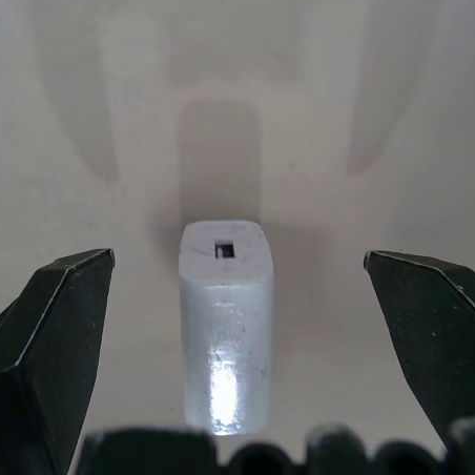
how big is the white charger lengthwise ~5.7 cm
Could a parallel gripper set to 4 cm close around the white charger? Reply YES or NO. YES
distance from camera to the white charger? ~9.9 cm
